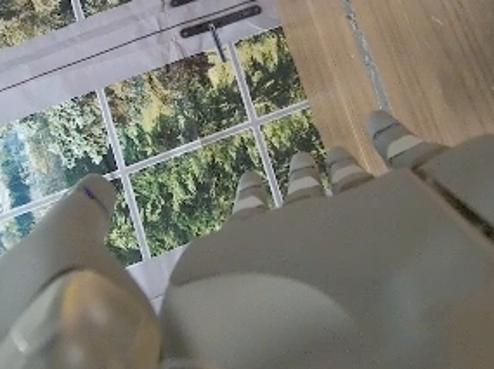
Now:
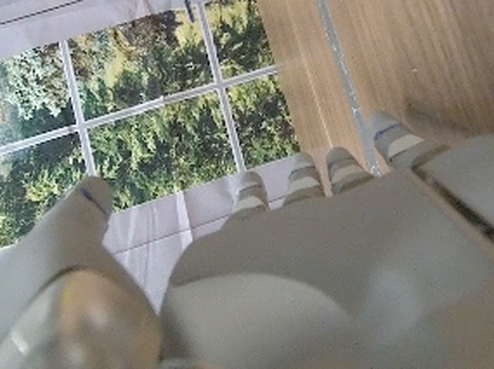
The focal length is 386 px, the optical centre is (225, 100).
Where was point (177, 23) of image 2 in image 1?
[209, 64]
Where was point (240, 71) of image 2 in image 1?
[273, 108]
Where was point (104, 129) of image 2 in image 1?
[145, 173]
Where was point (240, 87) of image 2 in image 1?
[274, 123]
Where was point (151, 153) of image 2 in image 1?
[192, 194]
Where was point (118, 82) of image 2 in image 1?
[156, 126]
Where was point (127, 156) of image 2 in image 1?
[168, 199]
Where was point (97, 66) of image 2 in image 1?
[135, 112]
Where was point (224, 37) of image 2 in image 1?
[256, 75]
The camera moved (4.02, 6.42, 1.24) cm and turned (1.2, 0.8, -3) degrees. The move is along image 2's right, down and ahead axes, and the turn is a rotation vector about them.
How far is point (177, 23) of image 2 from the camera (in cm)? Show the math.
Same point in image 1: (209, 64)
Lens distortion: small, but non-square pixels can throw off triangulation
Depth ≈ 55.2 cm
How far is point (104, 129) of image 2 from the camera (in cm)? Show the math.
Same point in image 1: (145, 173)
Lens distortion: small, but non-square pixels can throw off triangulation
Depth ≈ 53.1 cm
